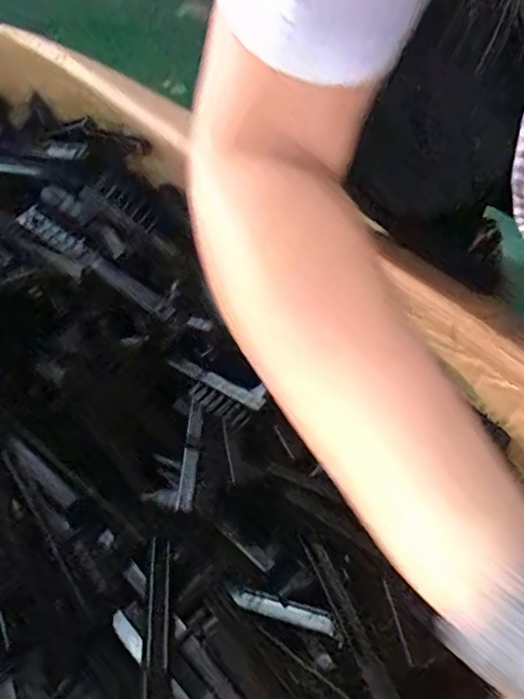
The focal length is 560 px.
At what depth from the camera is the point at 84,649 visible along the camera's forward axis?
1.351 ft

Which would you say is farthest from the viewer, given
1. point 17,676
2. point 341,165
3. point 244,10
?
point 17,676

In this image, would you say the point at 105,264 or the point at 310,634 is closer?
the point at 310,634

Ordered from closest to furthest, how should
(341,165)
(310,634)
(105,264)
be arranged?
(341,165) < (310,634) < (105,264)

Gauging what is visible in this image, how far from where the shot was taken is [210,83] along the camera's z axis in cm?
26.0

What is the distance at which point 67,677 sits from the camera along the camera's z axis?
1.296 feet

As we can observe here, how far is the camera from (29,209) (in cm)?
53.8

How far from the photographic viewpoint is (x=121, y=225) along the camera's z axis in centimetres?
54.0

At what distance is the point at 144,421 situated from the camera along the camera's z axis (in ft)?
1.749

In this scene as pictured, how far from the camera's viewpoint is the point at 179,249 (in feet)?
1.747

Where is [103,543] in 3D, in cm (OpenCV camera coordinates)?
(-13.6, 16.6, 47.9)

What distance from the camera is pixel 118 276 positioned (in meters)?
0.531

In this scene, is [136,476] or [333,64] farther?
[136,476]

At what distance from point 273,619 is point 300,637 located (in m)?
0.026

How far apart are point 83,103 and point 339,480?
19.95 inches

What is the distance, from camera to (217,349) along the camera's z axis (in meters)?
0.517

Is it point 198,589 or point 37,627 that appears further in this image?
point 198,589

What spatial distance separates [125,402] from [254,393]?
131 mm

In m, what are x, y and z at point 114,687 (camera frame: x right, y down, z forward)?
(-0.105, 0.241, 0.399)

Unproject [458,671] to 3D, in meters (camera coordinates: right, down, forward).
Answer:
(0.128, 0.210, 0.365)

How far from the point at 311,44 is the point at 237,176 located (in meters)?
0.063

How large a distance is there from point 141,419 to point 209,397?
3.16 inches

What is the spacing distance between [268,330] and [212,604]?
0.299 meters
